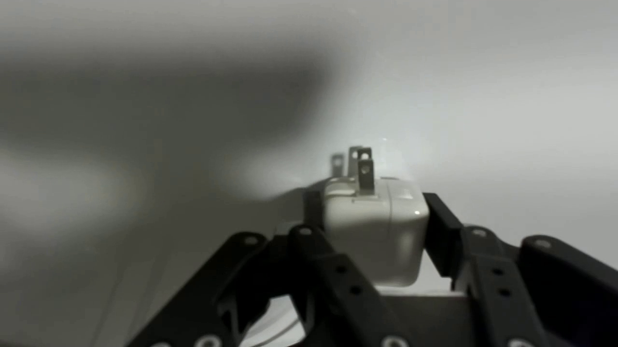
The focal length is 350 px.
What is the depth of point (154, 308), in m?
0.222
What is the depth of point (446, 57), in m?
0.147
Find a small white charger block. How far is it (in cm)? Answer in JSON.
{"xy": [376, 210], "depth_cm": 14.0}
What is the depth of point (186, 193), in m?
0.175
